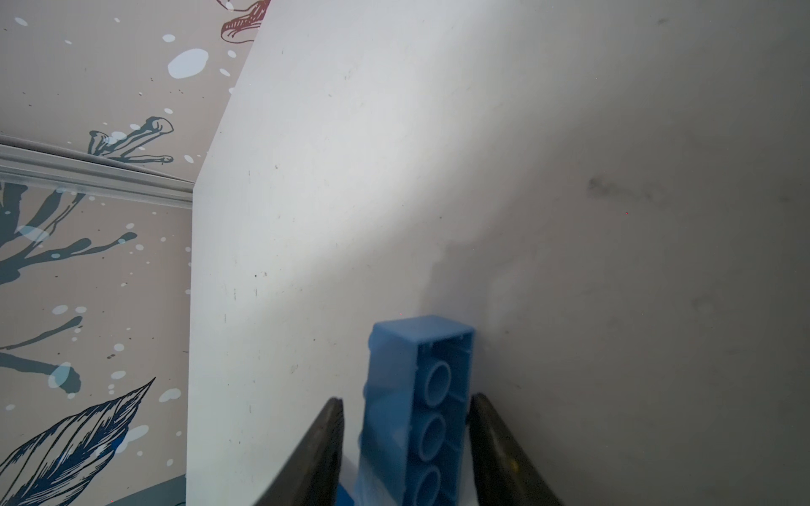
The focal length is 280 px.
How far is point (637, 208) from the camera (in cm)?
6.8
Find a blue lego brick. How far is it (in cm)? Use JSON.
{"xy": [420, 477], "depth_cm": 7.8}
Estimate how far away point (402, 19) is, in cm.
13.3
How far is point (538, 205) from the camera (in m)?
0.084
